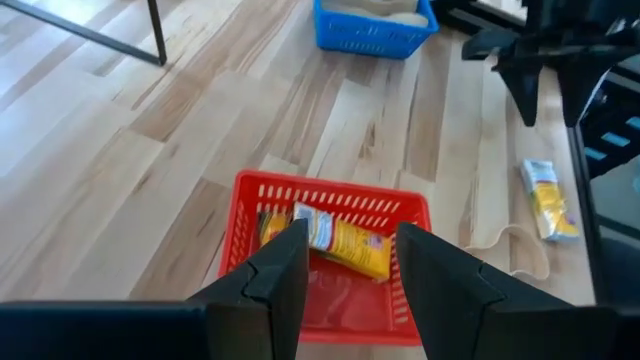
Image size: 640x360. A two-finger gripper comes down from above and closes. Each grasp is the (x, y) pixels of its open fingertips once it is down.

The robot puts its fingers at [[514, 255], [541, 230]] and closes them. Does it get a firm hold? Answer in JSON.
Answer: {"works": false, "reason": "blocked"}

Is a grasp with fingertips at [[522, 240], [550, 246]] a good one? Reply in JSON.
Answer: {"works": false, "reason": "finger_hits_object"}

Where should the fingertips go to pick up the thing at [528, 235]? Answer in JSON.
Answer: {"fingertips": [[519, 221], [537, 290]]}

